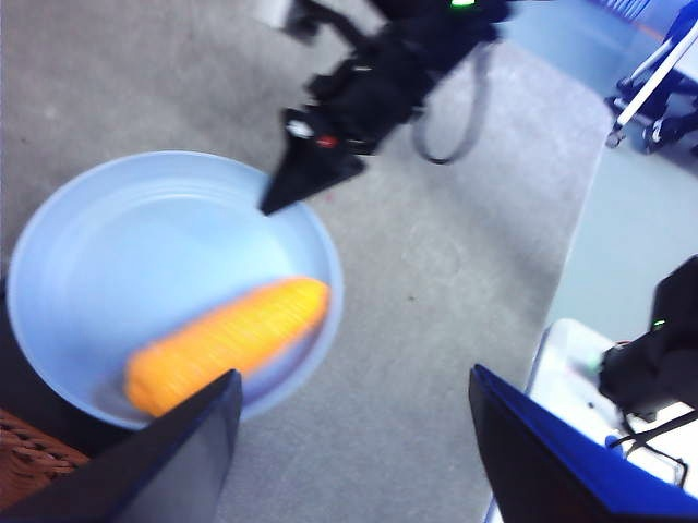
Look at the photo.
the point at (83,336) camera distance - 34.1 centimetres
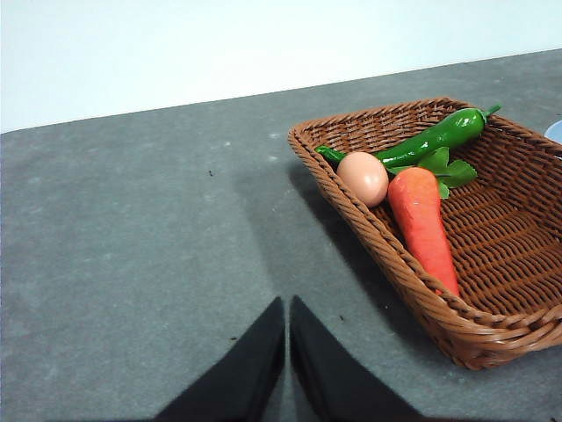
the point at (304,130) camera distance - 40.3 centimetres
